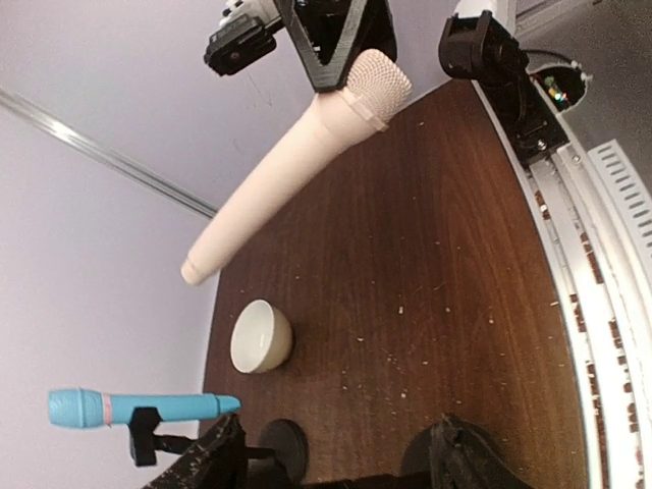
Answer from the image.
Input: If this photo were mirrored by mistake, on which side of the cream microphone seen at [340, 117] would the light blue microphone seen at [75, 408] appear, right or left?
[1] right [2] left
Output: 1
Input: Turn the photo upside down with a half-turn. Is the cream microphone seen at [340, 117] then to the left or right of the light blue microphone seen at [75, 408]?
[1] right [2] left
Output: 2
